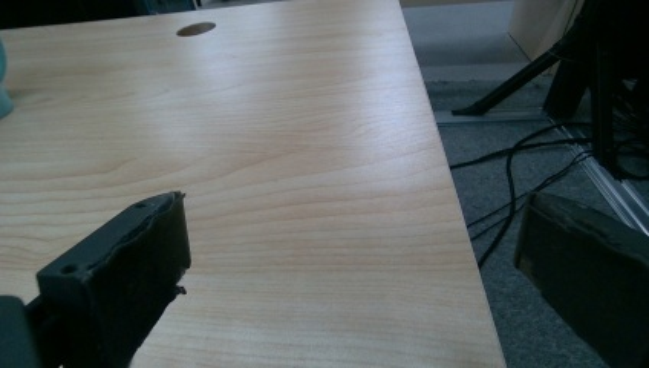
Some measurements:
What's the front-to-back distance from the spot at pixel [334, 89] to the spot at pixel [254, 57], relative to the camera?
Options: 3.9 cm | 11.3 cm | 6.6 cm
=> 6.6 cm
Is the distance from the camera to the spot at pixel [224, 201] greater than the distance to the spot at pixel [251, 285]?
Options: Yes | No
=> Yes
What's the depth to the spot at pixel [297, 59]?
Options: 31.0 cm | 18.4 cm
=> 31.0 cm
